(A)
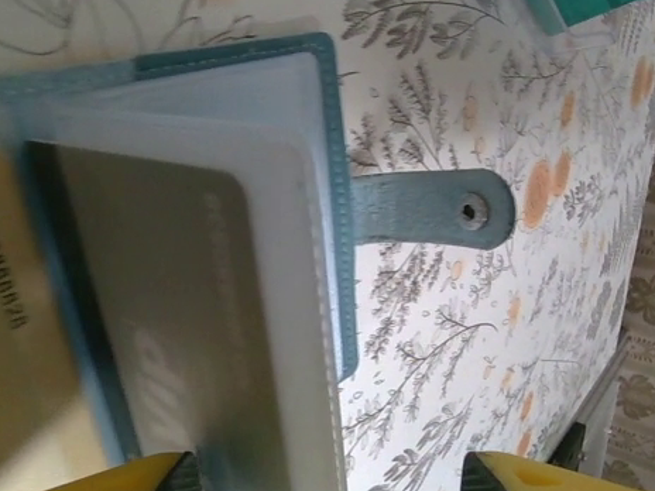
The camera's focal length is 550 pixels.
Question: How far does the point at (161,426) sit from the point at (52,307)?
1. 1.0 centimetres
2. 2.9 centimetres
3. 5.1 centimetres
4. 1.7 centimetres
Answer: 2

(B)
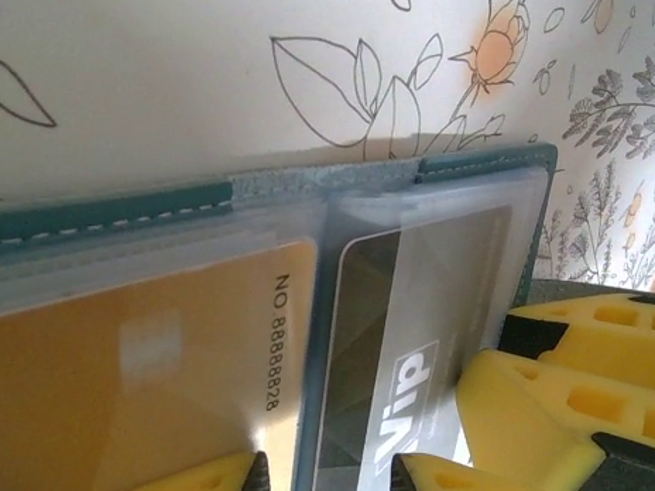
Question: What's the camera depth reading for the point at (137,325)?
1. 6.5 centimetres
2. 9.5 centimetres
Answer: 1

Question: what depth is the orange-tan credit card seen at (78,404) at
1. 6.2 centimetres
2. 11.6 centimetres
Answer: 1

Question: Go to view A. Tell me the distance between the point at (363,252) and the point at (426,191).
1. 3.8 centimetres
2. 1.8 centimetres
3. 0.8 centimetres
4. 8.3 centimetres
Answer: 1

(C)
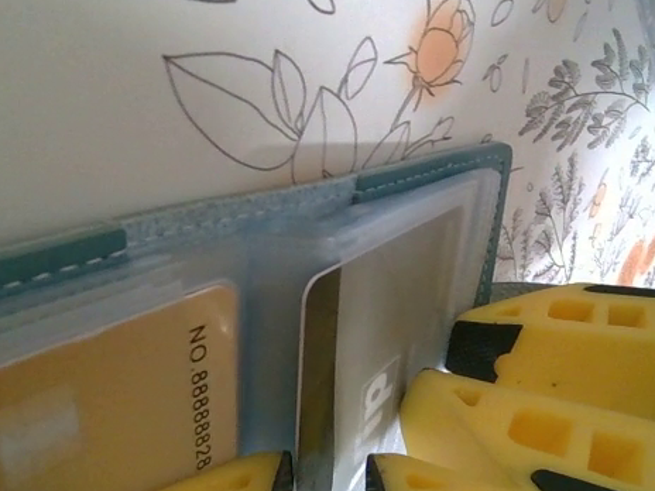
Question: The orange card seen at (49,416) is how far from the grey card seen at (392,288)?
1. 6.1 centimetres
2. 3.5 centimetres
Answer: 1

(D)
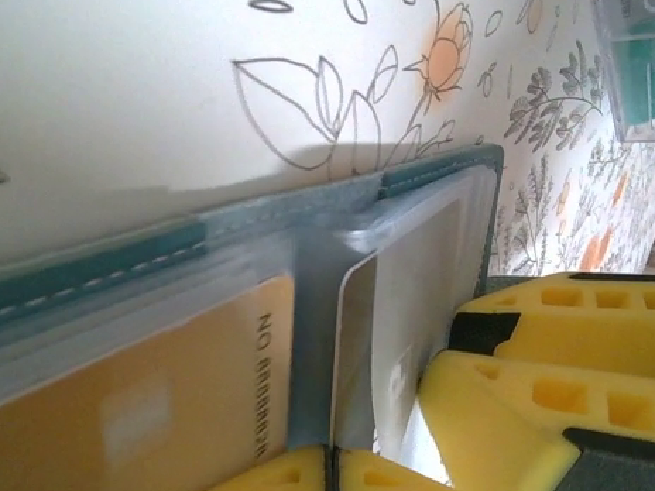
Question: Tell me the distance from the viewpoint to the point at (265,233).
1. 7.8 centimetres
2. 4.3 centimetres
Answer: 1

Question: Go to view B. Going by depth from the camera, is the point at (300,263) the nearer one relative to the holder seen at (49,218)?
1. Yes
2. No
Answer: 2

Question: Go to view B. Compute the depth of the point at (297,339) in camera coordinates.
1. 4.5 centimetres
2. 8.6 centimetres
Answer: 2

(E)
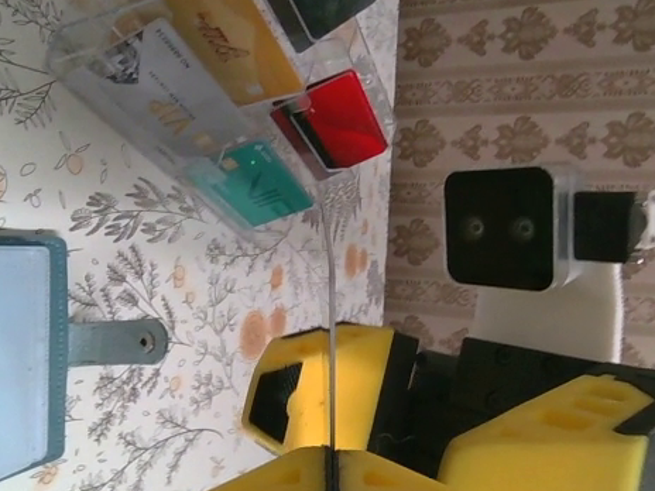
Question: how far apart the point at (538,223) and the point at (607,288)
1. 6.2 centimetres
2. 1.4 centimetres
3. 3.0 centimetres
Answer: 3

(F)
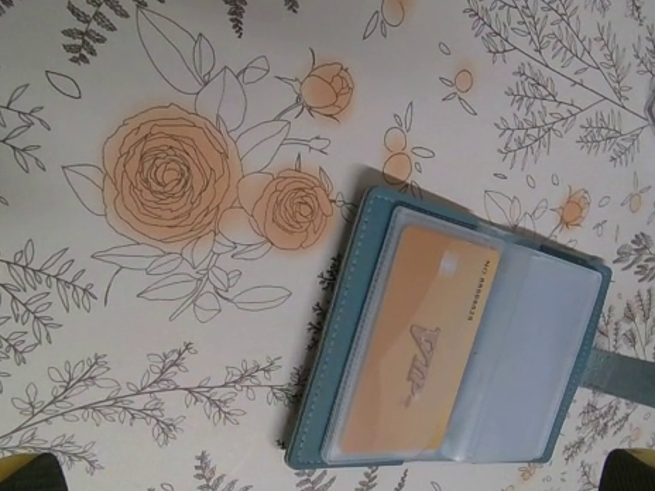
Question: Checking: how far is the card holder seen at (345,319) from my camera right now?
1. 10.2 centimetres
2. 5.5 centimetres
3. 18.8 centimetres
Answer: 3

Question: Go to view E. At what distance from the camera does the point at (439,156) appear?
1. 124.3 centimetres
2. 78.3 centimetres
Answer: 2

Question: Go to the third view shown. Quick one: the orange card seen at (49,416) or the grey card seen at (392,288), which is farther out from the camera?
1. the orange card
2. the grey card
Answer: 2

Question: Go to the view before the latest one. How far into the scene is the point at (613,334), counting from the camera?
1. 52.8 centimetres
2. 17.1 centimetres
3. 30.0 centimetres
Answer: 2

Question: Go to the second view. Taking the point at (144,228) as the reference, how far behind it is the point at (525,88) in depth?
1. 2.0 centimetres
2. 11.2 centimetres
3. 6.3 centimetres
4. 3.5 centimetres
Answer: 3

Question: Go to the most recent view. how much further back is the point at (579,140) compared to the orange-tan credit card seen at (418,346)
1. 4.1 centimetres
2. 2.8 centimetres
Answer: 1

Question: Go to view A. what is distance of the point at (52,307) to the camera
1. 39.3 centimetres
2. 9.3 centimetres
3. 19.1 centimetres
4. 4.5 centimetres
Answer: 2

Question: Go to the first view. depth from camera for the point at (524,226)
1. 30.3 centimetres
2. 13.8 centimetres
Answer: 1

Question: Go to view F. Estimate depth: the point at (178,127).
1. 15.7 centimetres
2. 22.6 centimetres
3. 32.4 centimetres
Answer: 1

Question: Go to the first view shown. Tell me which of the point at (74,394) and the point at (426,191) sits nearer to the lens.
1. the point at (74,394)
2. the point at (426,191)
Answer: 1

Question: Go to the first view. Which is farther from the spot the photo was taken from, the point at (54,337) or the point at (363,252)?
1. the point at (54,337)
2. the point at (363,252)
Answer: 2

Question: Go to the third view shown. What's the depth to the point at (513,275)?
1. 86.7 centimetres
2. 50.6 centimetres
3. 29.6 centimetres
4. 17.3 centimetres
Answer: 4

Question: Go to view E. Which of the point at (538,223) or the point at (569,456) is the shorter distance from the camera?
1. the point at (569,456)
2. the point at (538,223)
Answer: 1

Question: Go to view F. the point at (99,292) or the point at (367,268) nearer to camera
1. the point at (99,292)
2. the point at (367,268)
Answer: 1

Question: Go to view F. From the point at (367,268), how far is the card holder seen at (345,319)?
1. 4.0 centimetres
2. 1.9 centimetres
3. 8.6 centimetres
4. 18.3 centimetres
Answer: 2

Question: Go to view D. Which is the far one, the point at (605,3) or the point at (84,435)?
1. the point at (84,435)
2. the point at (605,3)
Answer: 2

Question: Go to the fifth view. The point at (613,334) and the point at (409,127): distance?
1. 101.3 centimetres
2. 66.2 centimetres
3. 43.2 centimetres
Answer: 2

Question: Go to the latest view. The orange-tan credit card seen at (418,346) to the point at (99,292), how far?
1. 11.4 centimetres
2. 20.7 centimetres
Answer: 1

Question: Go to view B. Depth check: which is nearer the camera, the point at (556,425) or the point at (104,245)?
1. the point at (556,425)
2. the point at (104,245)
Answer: 2

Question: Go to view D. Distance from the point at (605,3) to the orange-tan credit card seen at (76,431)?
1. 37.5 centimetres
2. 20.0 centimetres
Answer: 2

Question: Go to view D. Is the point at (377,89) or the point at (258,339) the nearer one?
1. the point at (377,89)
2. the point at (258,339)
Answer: 2

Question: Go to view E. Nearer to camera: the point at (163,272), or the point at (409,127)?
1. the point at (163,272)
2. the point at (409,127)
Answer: 1

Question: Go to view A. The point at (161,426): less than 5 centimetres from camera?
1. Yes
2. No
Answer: 2

